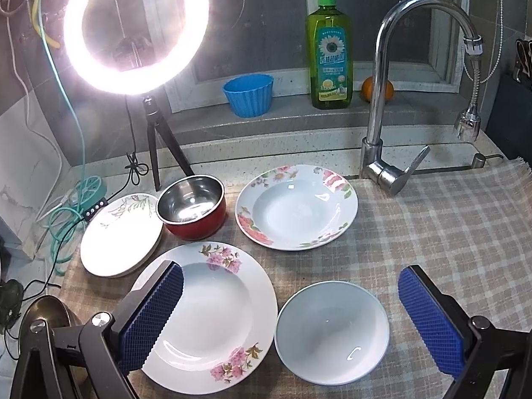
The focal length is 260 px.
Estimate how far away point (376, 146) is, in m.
0.405
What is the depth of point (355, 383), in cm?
22.1
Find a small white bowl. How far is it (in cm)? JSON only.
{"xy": [332, 332], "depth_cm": 24.8}
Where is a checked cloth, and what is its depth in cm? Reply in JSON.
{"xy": [457, 228], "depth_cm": 34.9}
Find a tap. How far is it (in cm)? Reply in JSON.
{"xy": [375, 100], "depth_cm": 35.9}
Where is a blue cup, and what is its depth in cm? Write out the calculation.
Location: (248, 94)
Opposite edges: (225, 96), (272, 96)
Apparent span = 272 − 225 = 47 px
Actual span ≈ 9.9 cm
Depth = focal length × actual span / apparent span = 260 × 9.9 / 47 = 54.8 cm
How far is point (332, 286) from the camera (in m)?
0.259
